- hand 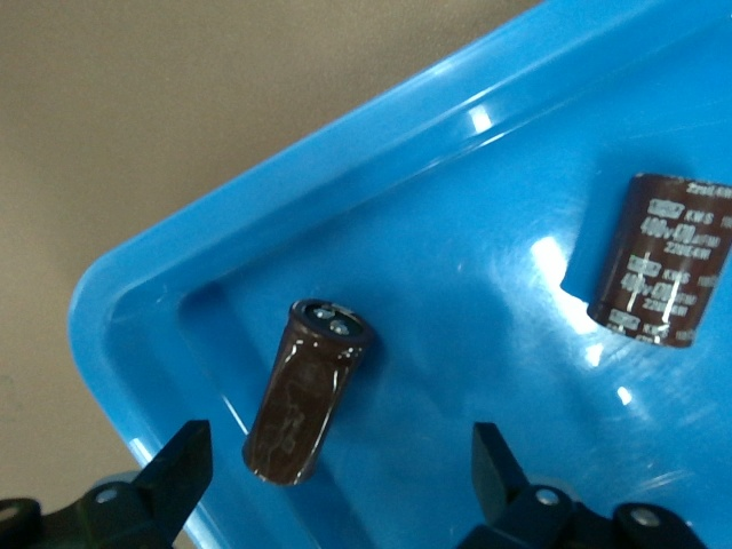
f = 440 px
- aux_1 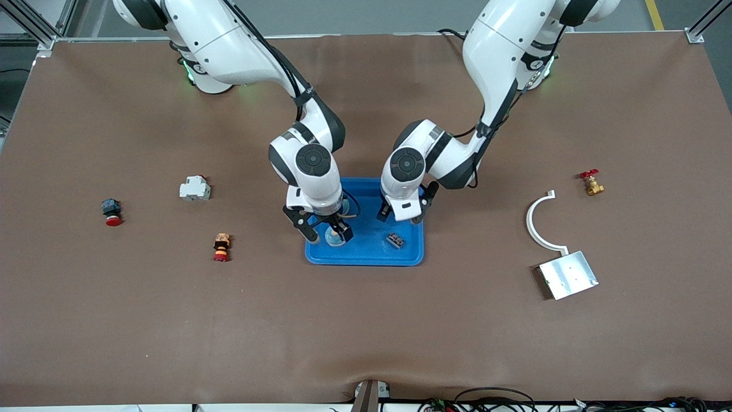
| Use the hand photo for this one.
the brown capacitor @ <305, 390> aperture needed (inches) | 1 |
